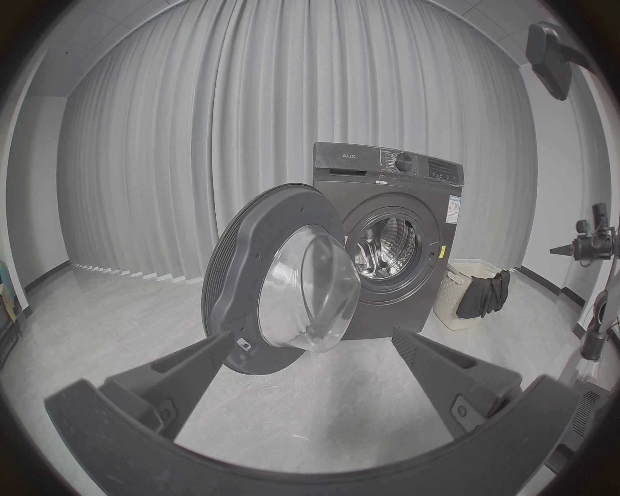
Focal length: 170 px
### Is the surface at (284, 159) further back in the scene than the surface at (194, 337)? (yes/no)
Yes

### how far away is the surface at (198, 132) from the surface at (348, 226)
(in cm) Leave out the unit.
114.0

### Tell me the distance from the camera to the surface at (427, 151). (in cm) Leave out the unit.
92.4

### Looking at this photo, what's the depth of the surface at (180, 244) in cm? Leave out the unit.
109.2

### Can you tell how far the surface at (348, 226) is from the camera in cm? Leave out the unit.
57.3

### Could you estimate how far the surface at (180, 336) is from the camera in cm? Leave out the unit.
69.3

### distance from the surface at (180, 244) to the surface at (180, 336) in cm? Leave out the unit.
70.7

